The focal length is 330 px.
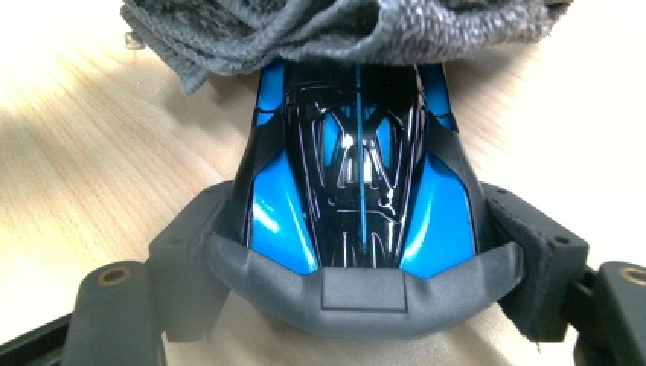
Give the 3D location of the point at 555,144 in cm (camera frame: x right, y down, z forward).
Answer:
(8.9, -1.5, 12.5)

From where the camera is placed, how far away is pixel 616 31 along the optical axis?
0.159 meters

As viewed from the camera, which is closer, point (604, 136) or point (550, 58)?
point (604, 136)

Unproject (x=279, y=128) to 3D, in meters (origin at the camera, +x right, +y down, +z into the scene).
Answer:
(-0.010, -0.014, 0.082)

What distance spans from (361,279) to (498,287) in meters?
0.026

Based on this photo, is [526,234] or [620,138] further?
[620,138]

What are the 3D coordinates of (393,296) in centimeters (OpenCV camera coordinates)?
(1.3, 2.0, 5.8)

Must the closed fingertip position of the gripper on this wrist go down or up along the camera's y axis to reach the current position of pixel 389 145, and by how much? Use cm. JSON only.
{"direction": "up", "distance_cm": 1.7}

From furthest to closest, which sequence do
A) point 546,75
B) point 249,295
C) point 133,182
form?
point 546,75
point 133,182
point 249,295

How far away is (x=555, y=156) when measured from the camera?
0.401 ft

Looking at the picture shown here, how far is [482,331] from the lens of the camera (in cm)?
9.2

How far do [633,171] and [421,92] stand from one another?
96 mm

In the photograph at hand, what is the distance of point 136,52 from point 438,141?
0.472 feet

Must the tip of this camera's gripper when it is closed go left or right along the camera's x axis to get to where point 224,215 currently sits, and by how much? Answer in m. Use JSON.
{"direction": "left", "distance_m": 0.031}

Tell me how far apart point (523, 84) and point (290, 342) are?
0.138m

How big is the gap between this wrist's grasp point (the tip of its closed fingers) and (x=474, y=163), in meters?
0.050

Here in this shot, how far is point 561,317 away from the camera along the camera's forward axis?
6.4 centimetres

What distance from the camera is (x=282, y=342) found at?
91mm

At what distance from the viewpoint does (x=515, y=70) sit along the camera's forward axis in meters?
0.145

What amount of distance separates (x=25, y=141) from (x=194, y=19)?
3.42 inches

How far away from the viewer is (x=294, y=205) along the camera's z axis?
7.2 centimetres

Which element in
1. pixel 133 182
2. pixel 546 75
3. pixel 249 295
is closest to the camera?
pixel 249 295

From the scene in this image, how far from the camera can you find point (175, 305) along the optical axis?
0.216ft

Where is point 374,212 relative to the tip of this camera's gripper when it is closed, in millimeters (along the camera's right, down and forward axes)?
(2, -2, -42)

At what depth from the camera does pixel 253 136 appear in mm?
82

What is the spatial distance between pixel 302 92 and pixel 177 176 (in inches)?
2.45

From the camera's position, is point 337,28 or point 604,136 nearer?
point 337,28
